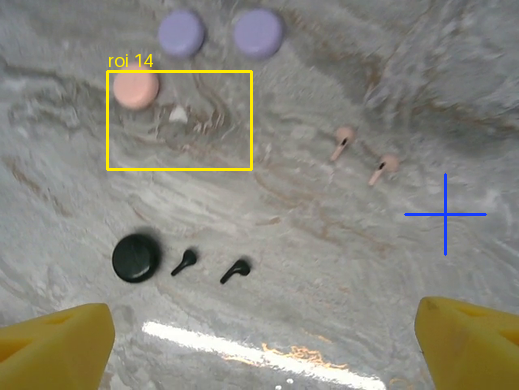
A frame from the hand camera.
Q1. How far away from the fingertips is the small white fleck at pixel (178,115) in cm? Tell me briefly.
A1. Around 28.4 cm to the small white fleck at pixel (178,115).

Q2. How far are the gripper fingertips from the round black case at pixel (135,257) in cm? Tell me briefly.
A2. Close to 24.7 cm.

